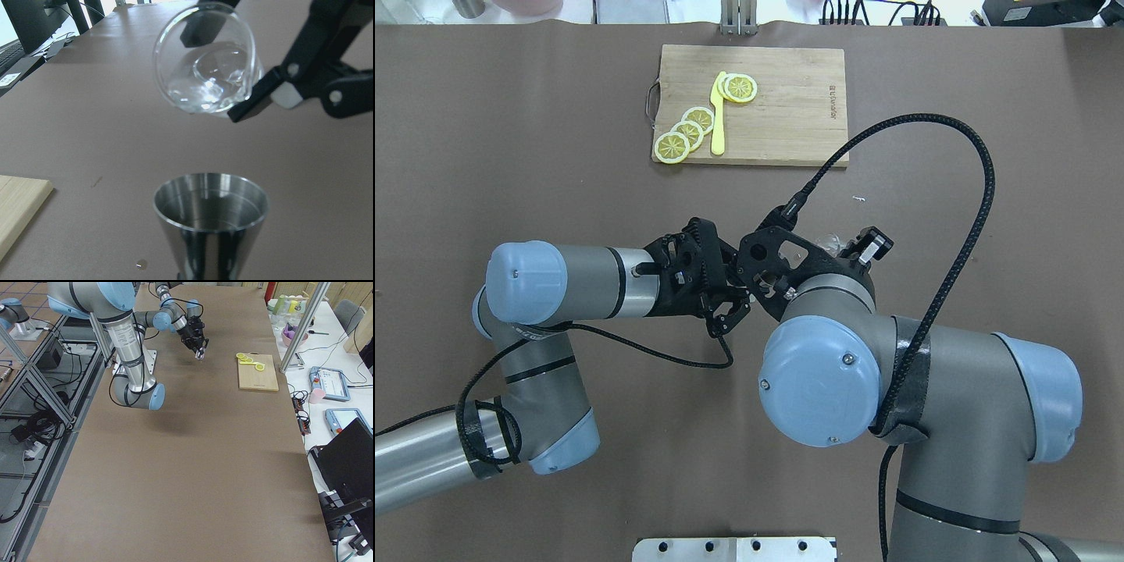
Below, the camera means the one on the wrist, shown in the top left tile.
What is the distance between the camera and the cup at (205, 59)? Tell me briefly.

13.9 centimetres, roughly.

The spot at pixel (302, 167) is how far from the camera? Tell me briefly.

Looks like 36.3 centimetres.

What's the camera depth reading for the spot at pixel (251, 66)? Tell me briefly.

About 12.6 centimetres.

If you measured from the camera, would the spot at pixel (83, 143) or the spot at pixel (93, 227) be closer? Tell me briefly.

The spot at pixel (93, 227), I think.

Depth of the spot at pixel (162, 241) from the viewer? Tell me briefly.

Approximately 30.7 centimetres.

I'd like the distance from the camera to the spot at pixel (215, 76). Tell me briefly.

Maybe 13.8 centimetres.

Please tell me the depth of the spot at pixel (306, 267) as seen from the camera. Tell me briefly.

Roughly 26.6 centimetres.

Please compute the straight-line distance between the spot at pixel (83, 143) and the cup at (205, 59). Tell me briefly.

Roughly 37.8 centimetres.

